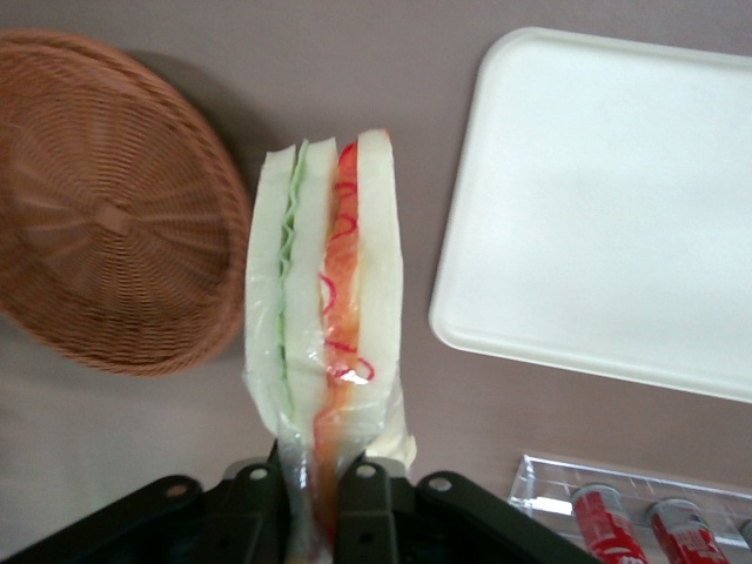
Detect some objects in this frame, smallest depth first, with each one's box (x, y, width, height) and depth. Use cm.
- white plastic tray: [430, 28, 322, 374]; 37.1 cm
- brown wicker basket: [0, 31, 250, 345]; 41.1 cm
- red soda can: [571, 484, 76, 80]; 44.4 cm
- red soda can: [647, 499, 81, 65]; 46.4 cm
- clear plastic container: [509, 456, 243, 108]; 50.5 cm

